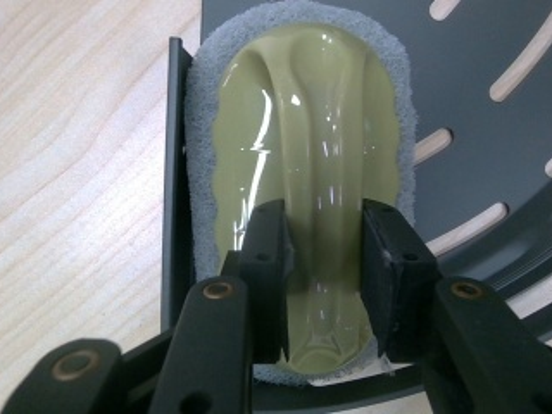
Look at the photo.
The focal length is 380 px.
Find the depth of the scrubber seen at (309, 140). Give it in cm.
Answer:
Approximately 9.1 cm
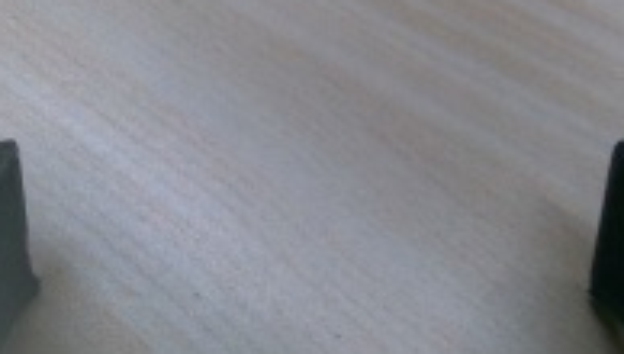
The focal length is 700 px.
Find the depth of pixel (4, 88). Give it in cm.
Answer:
Approximately 11.5 cm
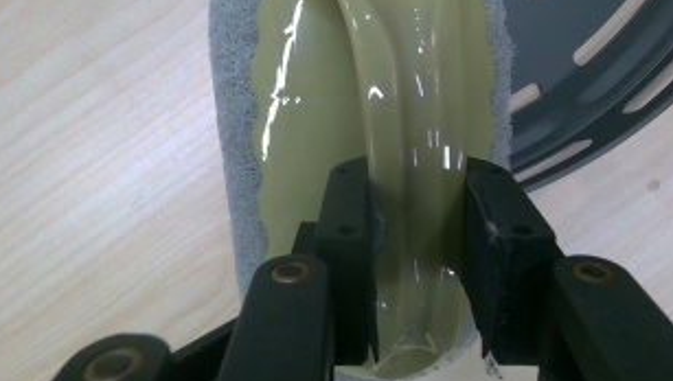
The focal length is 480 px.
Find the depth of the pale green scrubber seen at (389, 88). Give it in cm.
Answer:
Approximately 8.8 cm
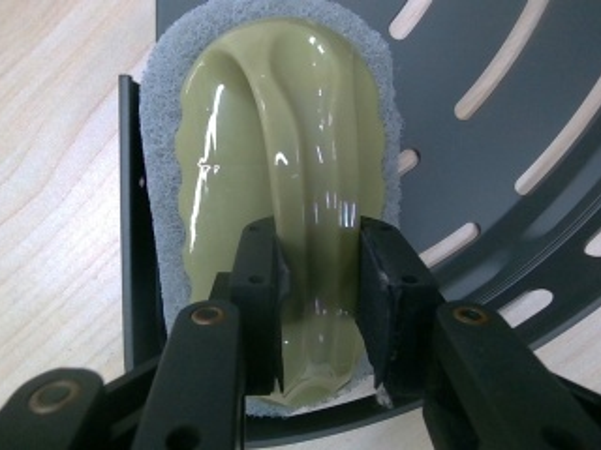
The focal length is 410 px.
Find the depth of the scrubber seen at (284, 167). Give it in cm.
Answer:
Approximately 9.0 cm
